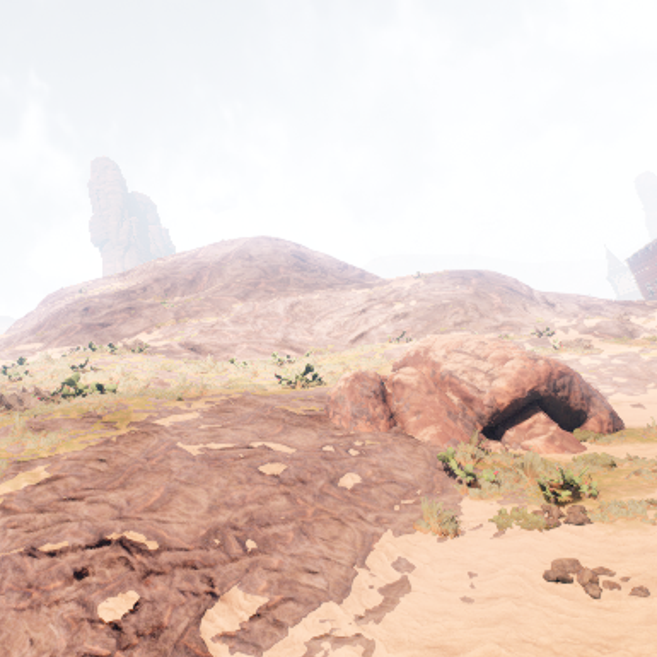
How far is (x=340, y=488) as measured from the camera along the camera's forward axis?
7.73 meters

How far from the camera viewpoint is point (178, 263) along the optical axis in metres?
48.0

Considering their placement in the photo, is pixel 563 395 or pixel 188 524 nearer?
pixel 188 524

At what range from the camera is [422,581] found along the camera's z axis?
583 cm

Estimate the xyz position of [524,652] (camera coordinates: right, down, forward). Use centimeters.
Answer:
(154, 258, 452)

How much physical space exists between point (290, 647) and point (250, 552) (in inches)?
55.7

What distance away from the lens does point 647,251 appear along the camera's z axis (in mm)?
67994

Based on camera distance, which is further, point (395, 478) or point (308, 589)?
point (395, 478)

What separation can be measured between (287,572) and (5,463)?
4.32 meters

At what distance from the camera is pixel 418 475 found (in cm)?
856

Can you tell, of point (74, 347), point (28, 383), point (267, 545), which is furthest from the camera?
point (74, 347)

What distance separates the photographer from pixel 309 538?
655cm

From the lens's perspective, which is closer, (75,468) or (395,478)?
(75,468)

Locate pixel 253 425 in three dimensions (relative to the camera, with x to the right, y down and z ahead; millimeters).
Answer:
(-1358, 1727, 9606)

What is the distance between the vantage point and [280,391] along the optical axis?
41.1 ft

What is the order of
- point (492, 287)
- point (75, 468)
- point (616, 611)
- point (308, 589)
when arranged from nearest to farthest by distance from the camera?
point (616, 611) → point (308, 589) → point (75, 468) → point (492, 287)

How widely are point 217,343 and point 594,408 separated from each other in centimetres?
2008

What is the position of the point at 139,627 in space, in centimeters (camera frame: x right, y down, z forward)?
(-177, 277, 499)

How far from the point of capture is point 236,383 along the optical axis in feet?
48.3

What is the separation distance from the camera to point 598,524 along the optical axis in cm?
675

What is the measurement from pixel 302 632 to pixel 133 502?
9.19ft

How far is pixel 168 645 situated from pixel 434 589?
2627mm

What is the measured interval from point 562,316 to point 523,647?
92.4ft
